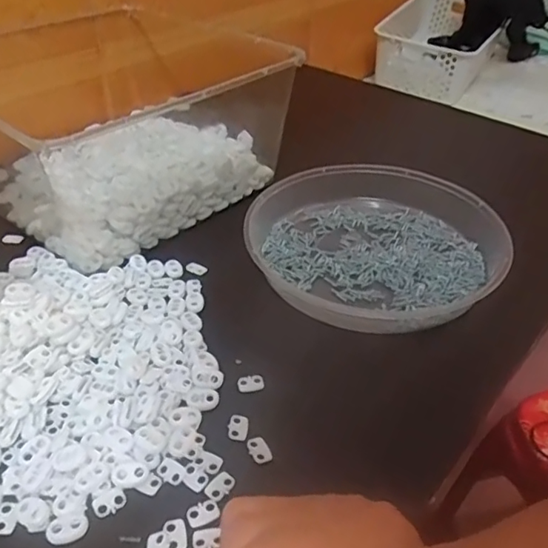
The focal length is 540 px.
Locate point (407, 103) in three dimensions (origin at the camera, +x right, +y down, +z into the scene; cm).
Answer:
(21.4, -27.4, 86.5)

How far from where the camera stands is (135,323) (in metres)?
0.434

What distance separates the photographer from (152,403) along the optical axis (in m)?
0.370

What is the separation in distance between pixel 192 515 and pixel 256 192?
0.376m

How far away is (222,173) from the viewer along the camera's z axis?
544 millimetres

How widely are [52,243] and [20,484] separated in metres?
0.251

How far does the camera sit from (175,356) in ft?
1.342

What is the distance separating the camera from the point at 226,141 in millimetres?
626

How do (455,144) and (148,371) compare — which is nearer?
(148,371)

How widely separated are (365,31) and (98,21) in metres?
0.585

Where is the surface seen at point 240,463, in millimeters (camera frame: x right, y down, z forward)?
(-22, 121, 345)

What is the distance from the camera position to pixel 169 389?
1.263 ft

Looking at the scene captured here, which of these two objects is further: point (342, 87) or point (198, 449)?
point (342, 87)

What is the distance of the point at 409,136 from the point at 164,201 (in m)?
0.544

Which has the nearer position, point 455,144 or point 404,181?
point 404,181

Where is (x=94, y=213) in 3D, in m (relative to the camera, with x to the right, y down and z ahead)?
(-0.160, -0.054, 0.482)

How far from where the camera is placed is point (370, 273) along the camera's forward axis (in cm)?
49.2

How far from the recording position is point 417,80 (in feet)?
3.595

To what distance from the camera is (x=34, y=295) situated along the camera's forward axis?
423mm

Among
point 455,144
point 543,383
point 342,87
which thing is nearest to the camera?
point 455,144

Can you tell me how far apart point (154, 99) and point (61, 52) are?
16.3 cm

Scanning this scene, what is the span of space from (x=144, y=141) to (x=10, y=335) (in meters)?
0.284

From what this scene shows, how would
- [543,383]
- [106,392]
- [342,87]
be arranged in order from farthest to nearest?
[543,383] > [342,87] > [106,392]
